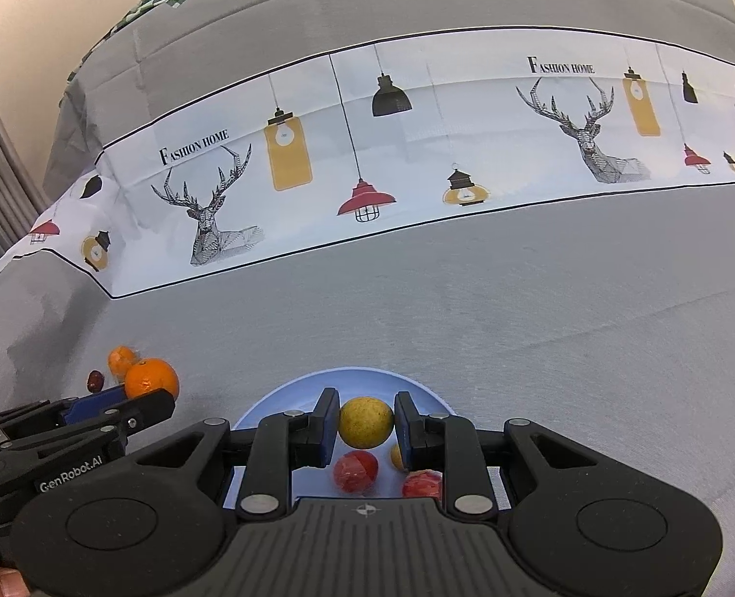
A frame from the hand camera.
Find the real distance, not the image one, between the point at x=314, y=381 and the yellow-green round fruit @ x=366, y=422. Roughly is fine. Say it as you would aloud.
seventeen centimetres
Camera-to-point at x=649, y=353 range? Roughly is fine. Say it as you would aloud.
twenty-four centimetres
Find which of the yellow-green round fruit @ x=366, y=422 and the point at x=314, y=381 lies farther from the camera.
the point at x=314, y=381
